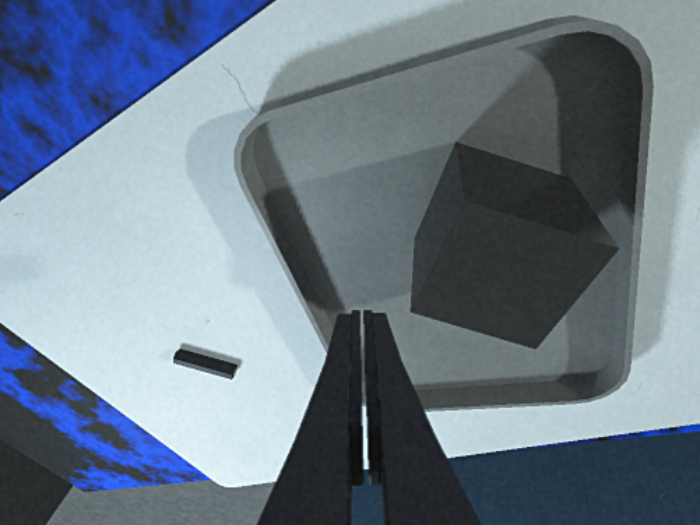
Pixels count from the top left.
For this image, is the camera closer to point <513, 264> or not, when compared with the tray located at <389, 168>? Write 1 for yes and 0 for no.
1

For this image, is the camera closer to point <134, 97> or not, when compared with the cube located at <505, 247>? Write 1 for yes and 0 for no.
0

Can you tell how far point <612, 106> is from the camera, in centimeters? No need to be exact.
approx. 13 centimeters

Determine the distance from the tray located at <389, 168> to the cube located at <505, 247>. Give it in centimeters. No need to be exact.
approx. 6 centimeters

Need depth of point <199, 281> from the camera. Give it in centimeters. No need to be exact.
approx. 23 centimeters

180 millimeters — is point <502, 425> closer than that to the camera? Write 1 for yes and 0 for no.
0

